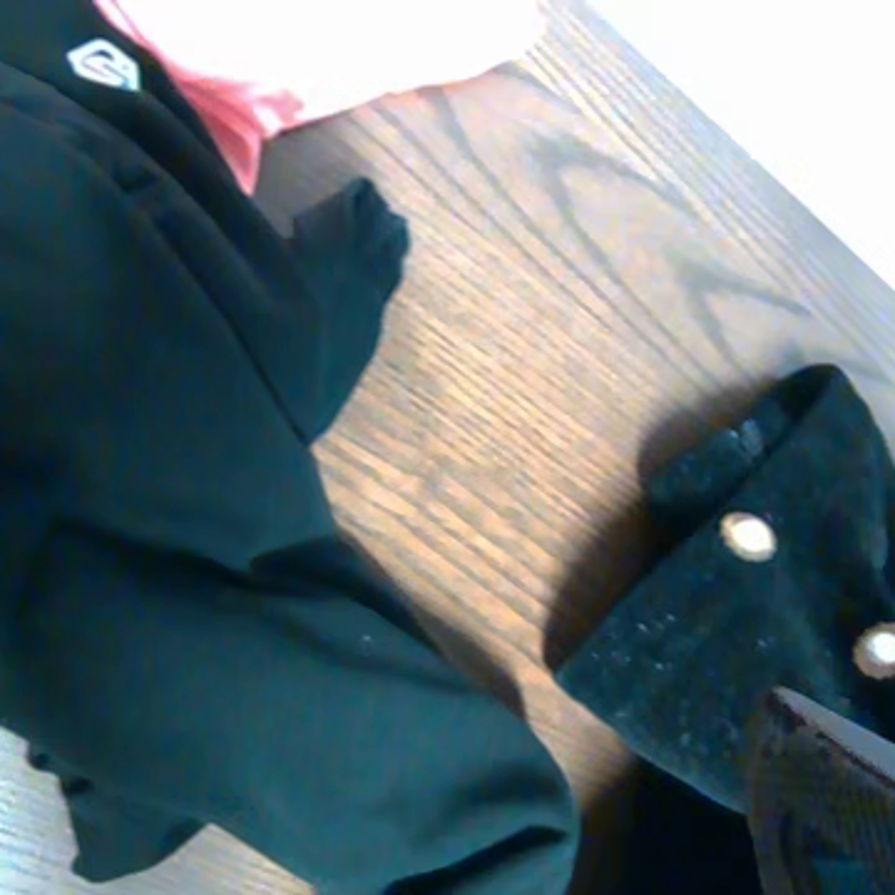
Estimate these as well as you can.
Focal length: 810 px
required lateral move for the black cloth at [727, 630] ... Right
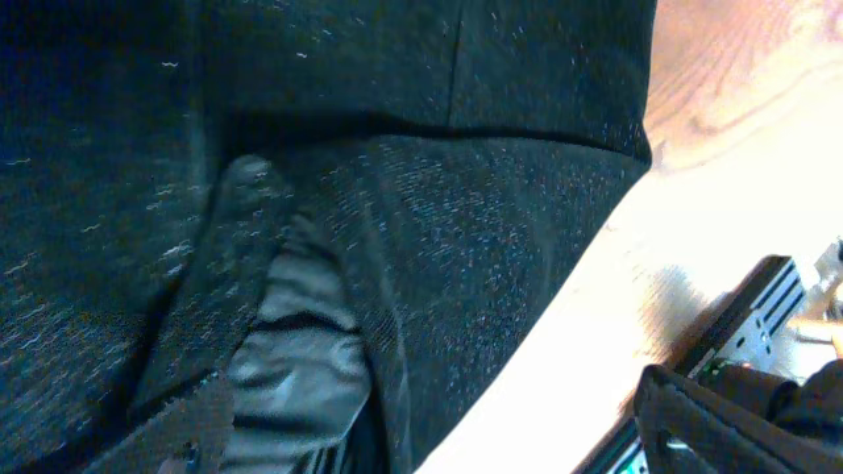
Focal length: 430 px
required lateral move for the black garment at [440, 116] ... Right
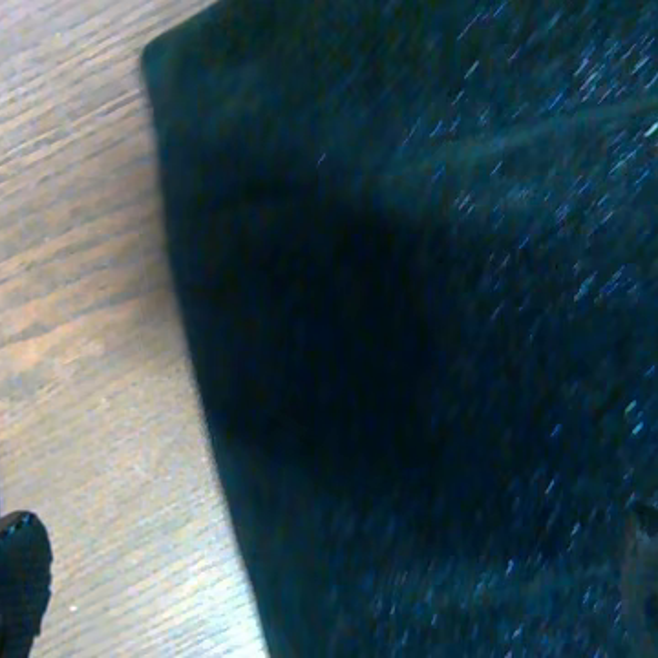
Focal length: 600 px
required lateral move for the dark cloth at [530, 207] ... Right
